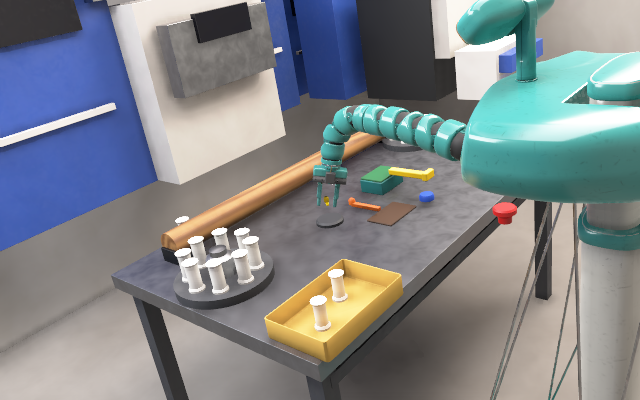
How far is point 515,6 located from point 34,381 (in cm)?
256.1

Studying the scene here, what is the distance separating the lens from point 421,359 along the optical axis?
236.1 cm

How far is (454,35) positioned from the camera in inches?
120.70

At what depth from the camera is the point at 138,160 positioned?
260.9cm

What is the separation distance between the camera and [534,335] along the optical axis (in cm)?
238.7

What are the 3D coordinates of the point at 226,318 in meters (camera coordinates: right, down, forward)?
(-0.250, 0.317, 1.551)

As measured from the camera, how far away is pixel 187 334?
9.139 feet

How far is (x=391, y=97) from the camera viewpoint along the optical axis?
11.116 ft

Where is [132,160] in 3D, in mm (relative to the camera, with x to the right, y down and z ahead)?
(-836, -176, 2586)

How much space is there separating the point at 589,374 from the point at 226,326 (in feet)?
2.842

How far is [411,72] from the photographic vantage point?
10.606 feet

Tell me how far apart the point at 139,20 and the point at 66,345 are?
63.88 inches

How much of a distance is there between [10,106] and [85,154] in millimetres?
346

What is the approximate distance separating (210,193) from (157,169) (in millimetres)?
1089

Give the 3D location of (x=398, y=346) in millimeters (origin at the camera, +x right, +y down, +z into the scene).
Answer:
(333, 621, 2458)

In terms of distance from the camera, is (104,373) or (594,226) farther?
(104,373)

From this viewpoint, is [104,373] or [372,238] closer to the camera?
[372,238]

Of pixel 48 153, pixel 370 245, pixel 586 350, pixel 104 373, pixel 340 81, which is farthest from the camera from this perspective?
pixel 340 81

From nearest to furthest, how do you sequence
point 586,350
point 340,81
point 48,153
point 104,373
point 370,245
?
point 586,350 → point 370,245 → point 48,153 → point 104,373 → point 340,81

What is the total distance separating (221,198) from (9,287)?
1.376 meters

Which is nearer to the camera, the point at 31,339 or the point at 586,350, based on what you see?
the point at 586,350

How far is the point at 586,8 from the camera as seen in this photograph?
3664 mm

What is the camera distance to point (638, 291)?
1094mm
